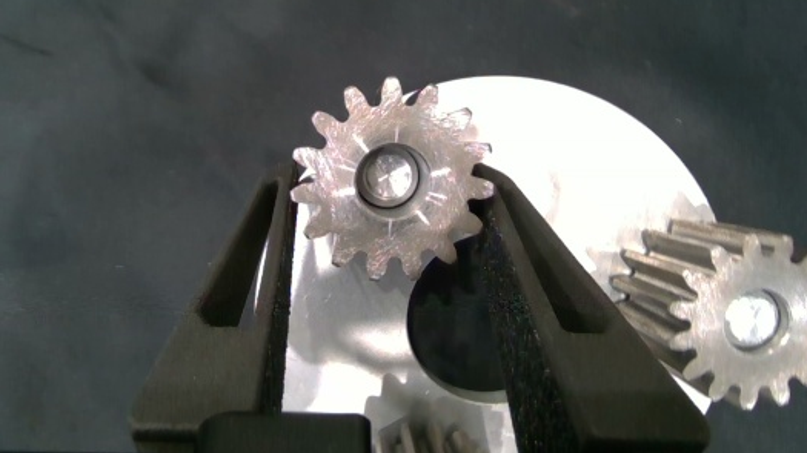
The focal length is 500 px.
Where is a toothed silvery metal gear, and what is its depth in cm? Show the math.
Location: (391, 186)
Edge pixels: (391, 79), (391, 258)
Span in the image = 258 − 79 = 179 px
Real span ≈ 3.8 cm
Distance = focal length × real span / span in the image = 500 × 3.8 / 179 = 10.6 cm
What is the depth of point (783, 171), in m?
0.14
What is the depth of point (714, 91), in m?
0.14
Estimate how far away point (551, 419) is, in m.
0.07
